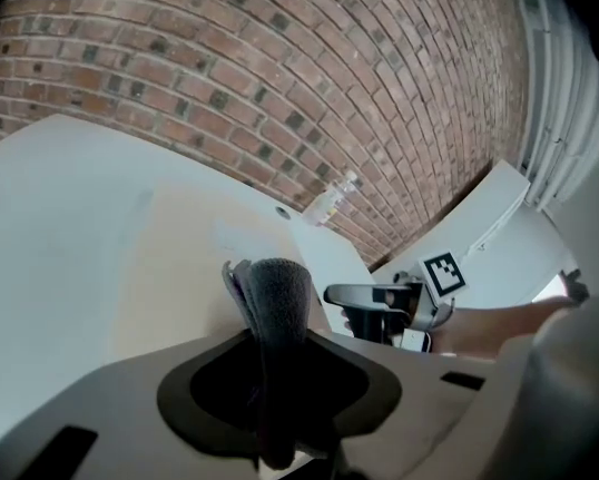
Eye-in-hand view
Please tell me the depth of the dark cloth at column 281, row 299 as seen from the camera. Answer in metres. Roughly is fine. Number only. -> 0.08
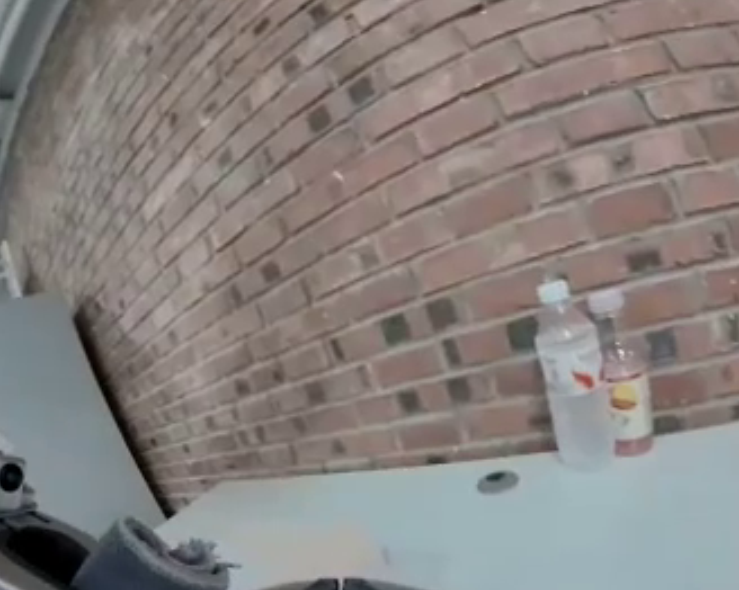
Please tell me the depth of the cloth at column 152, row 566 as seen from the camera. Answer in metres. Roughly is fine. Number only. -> 0.09
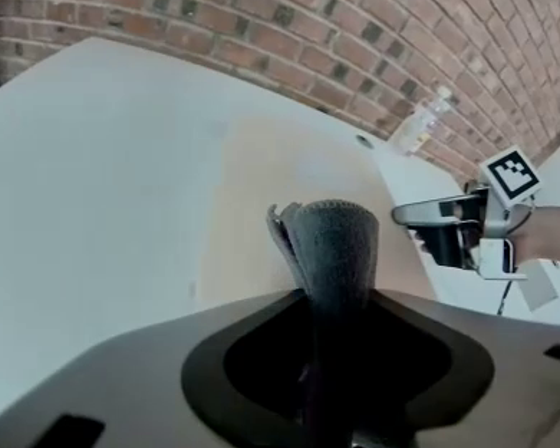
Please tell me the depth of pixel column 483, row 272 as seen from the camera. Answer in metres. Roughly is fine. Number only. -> 0.18
